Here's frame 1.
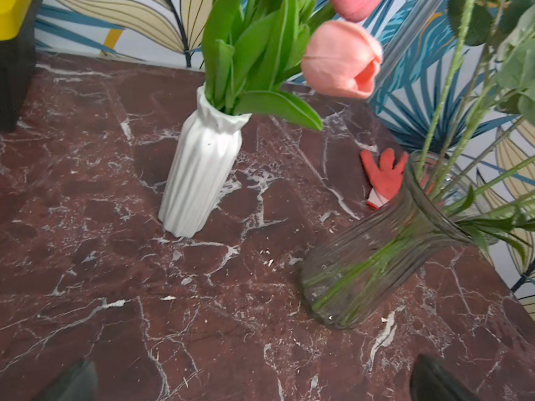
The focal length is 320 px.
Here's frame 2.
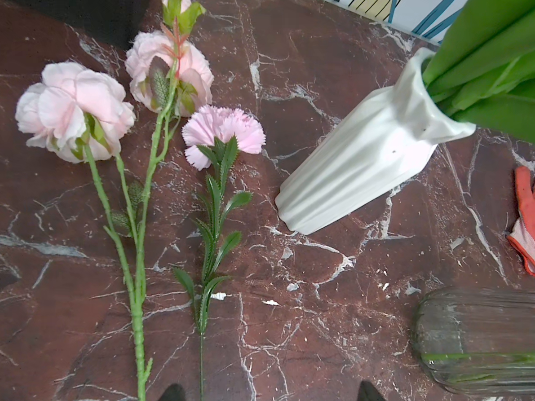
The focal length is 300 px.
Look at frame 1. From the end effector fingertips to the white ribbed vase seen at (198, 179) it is 24.1 cm.
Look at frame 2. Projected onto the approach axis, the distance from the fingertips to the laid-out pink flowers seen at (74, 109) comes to 16.6 cm.
